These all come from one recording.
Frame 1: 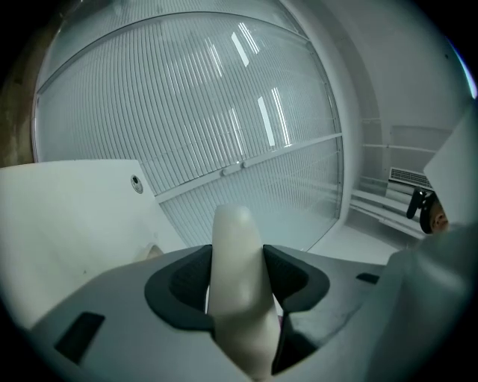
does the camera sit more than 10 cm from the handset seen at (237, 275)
no
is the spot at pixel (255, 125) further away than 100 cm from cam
no
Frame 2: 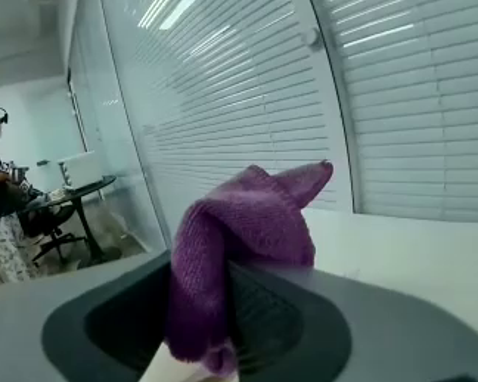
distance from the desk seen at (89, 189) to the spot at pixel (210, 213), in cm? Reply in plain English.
Straight-line distance, the desk seen at (89, 189) to the spot at pixel (210, 213): 182.5 cm.
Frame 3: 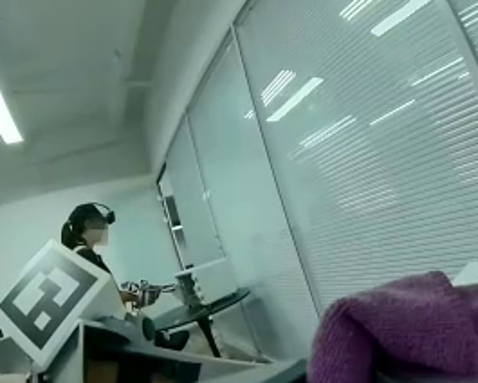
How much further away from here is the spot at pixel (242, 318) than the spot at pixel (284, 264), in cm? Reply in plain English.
The depth gap between the spot at pixel (284, 264) and the farther spot at pixel (242, 318) is 87.9 cm.
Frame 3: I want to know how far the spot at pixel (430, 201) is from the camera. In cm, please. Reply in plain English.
From where the picture was taken, the spot at pixel (430, 201) is about 72.9 cm away.
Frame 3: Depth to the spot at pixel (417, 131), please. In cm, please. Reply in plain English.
From where the picture was taken, the spot at pixel (417, 131) is about 74.3 cm away.
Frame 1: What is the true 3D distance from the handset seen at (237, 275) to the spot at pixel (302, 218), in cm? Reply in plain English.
The handset seen at (237, 275) and the spot at pixel (302, 218) are 97.2 cm apart.
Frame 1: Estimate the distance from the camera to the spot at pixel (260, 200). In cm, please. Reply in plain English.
Relative to the camera, the spot at pixel (260, 200) sits at a depth of 65.2 cm.
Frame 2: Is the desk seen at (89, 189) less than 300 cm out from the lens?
yes
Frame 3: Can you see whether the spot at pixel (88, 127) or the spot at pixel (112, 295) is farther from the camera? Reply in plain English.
Between the spot at pixel (88, 127) and the spot at pixel (112, 295), the object deeper in the scene is the spot at pixel (88, 127).
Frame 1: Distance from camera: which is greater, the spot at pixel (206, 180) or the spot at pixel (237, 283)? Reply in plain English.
As for the spot at pixel (206, 180) and the spot at pixel (237, 283), the farther away is the spot at pixel (206, 180).
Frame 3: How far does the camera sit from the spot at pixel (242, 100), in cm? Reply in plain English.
The z-distance from the camera to the spot at pixel (242, 100) is 176.0 cm.
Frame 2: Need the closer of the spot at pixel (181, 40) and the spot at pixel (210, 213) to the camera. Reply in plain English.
Out of the spot at pixel (181, 40) and the spot at pixel (210, 213), closest to the camera is the spot at pixel (210, 213).
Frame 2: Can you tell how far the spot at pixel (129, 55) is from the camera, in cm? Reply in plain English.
The z-distance from the camera to the spot at pixel (129, 55) is 86.4 cm.
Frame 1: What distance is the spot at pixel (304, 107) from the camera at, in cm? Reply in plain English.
The scene depth at the spot at pixel (304, 107) is 64.7 cm.
